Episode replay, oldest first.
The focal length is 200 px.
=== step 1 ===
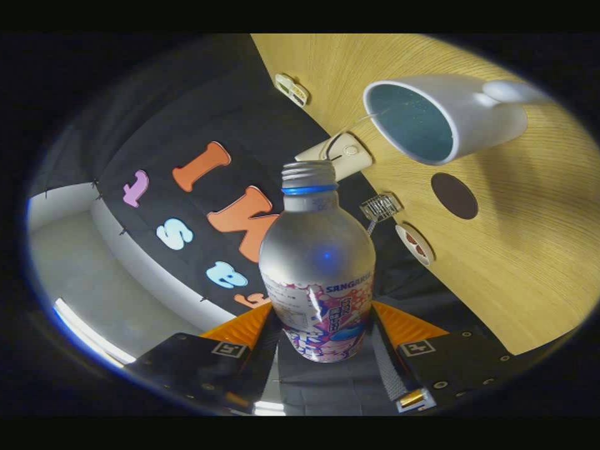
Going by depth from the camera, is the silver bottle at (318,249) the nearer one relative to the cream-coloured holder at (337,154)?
yes

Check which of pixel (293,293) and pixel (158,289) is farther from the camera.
pixel (158,289)

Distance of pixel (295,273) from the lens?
0.088 metres

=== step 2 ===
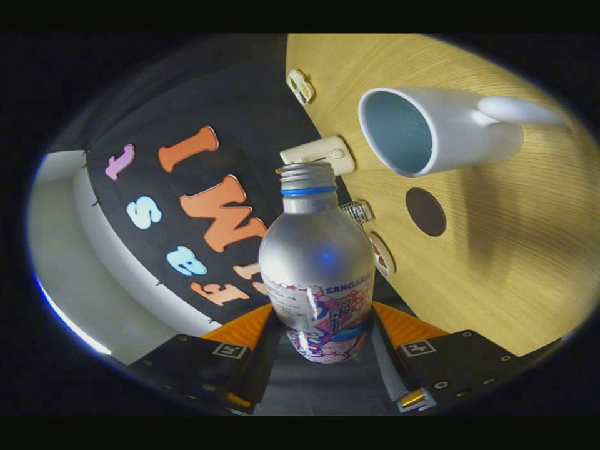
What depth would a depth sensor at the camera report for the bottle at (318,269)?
0.086 metres

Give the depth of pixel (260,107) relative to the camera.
0.646 metres

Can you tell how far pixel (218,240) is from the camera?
0.951 metres

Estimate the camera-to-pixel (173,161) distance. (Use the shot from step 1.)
0.735 metres

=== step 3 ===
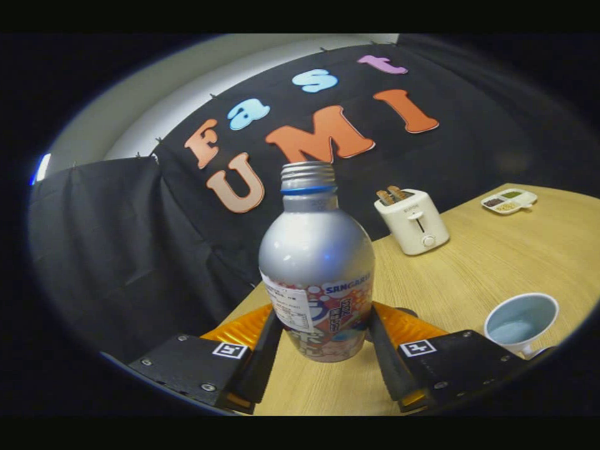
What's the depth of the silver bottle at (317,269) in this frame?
0.086 metres

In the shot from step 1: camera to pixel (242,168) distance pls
0.788 metres

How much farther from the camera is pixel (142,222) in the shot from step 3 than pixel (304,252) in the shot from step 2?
0.905 metres

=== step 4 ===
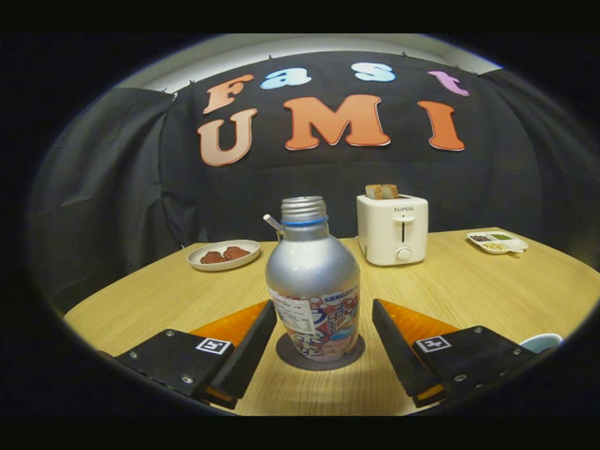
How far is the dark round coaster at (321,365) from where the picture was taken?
0.154 metres

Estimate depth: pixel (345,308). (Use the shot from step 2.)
0.093 metres

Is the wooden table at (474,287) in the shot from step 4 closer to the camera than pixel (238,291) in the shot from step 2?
yes

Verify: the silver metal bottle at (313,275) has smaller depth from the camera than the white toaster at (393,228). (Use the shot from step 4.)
yes

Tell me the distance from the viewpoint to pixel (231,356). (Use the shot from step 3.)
0.065 metres

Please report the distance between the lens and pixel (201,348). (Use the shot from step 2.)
0.068 metres

